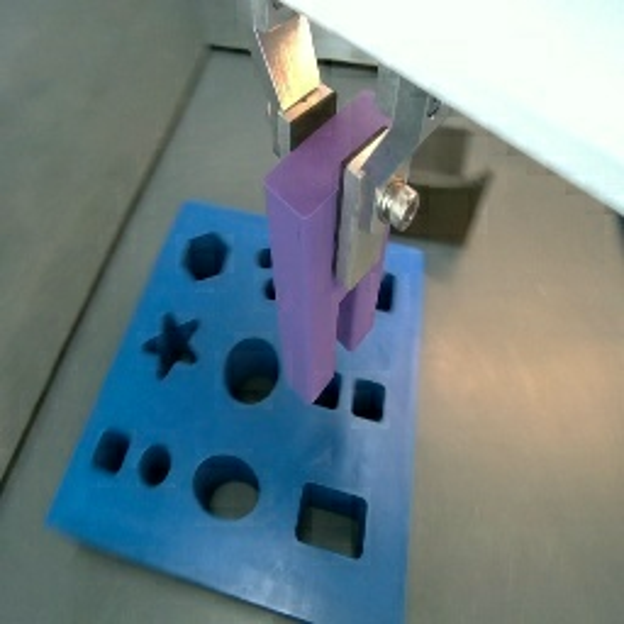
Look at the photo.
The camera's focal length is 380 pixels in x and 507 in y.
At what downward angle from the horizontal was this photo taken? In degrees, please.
56 deg
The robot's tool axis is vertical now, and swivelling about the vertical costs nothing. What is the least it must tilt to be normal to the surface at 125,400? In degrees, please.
0 deg
